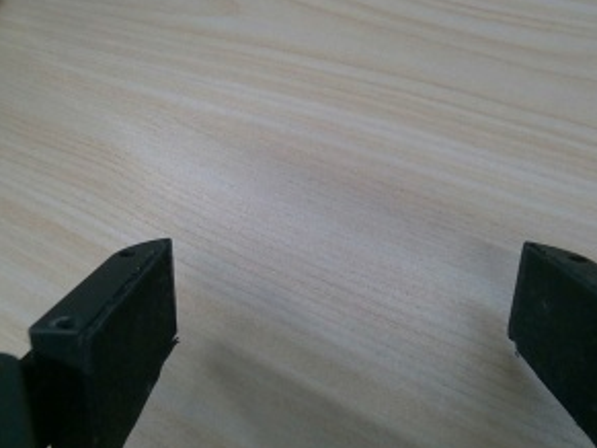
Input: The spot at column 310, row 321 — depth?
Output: I'd say 121 mm.
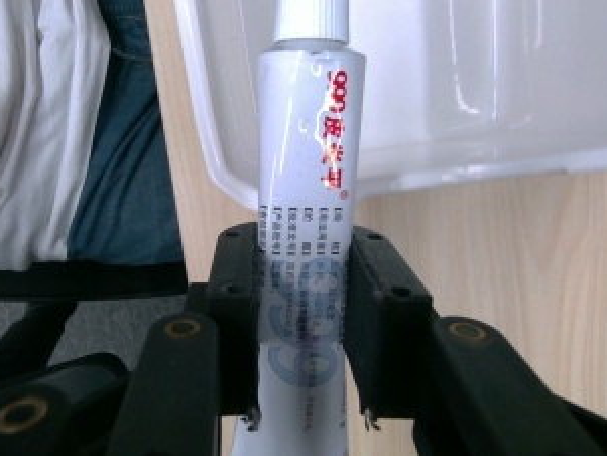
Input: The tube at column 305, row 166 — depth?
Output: I'd say 90 mm.
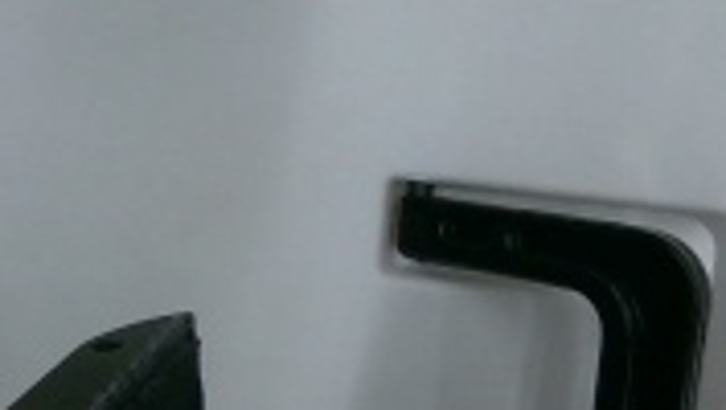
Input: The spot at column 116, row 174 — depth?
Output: I'd say 165 mm.
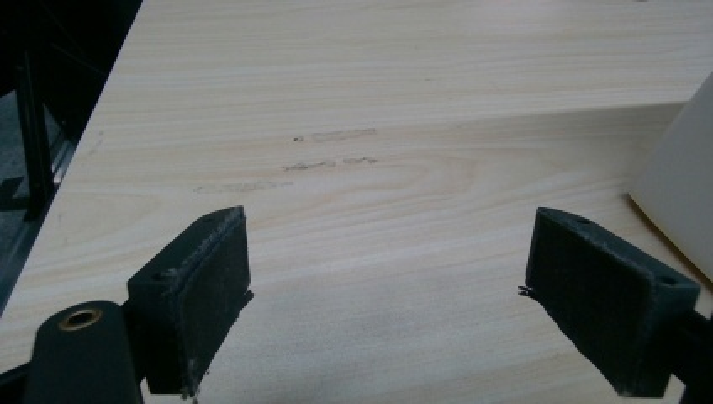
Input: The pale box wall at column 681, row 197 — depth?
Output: I'd say 166 mm.
